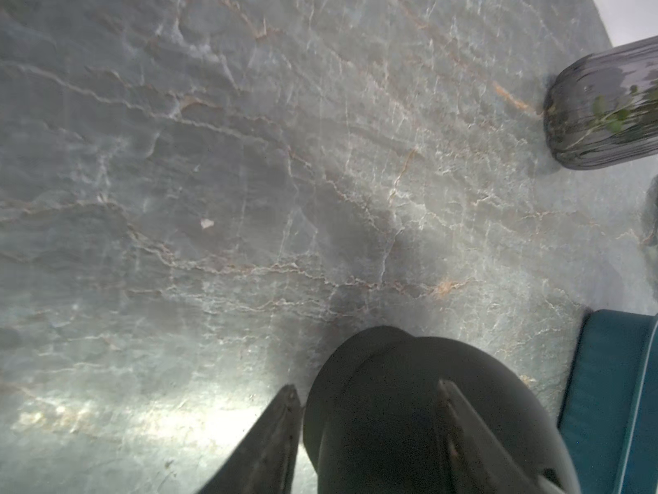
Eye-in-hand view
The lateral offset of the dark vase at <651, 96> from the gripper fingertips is 0.24 metres right.
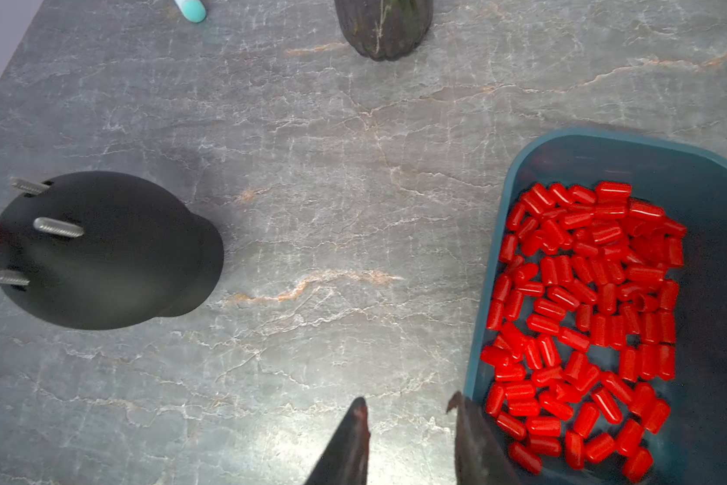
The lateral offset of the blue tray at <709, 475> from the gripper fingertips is 0.19 metres right.
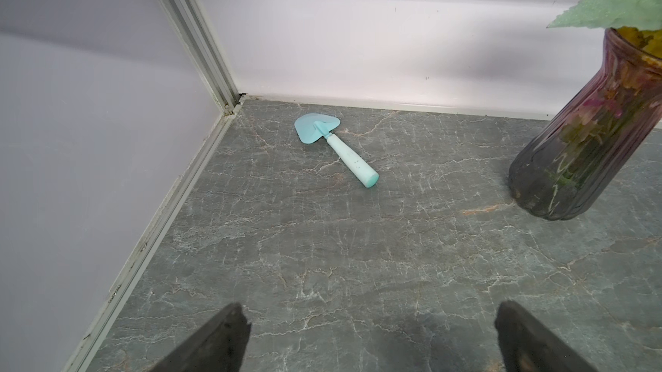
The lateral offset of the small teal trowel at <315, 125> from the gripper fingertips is 0.08 metres left.
